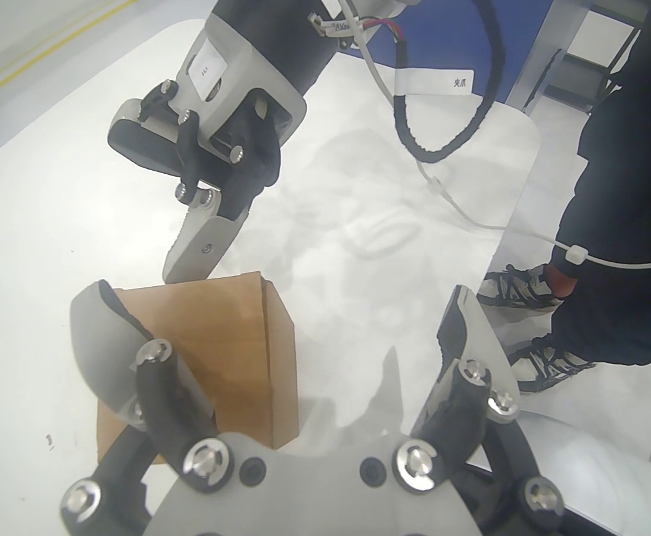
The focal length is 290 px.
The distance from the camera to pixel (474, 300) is 4.4 in.
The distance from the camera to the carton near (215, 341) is 4.7 in.
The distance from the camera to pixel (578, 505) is 15.7 in.
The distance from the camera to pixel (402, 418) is 7.4 in.
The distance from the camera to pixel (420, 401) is 7.6 in.
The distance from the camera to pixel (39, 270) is 10.0 in.
